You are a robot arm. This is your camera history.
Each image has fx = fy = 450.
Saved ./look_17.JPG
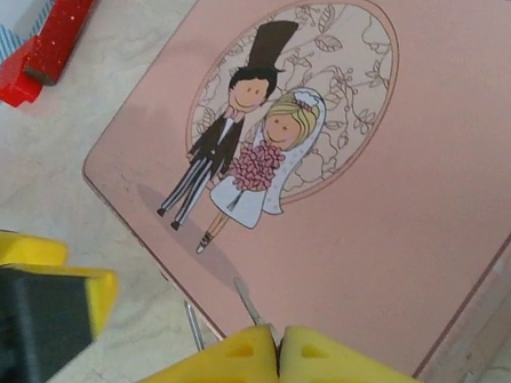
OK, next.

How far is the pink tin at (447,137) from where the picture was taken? ~0.160m.
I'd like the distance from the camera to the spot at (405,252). ~0.153m.
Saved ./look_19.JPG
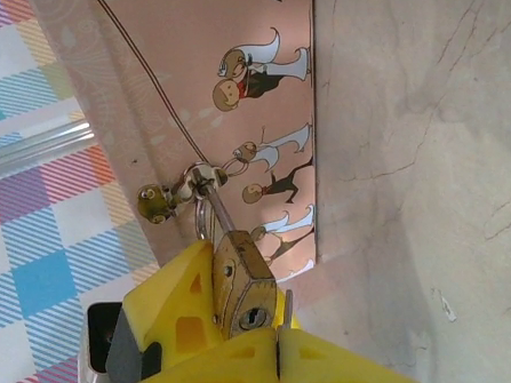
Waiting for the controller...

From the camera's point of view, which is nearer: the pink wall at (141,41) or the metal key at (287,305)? The pink wall.
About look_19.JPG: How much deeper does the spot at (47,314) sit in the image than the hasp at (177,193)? ~0.539m.
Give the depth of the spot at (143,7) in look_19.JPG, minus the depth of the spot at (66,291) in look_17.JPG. -0.096m.
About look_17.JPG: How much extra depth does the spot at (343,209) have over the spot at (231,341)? ~0.090m.
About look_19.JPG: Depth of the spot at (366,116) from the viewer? ~0.155m.
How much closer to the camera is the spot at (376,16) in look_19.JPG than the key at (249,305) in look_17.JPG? 0.054m.
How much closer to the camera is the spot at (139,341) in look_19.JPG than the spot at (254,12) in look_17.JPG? 0.120m.
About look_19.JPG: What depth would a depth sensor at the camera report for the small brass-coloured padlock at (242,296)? ~0.136m.
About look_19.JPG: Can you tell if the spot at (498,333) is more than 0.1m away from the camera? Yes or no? Yes.
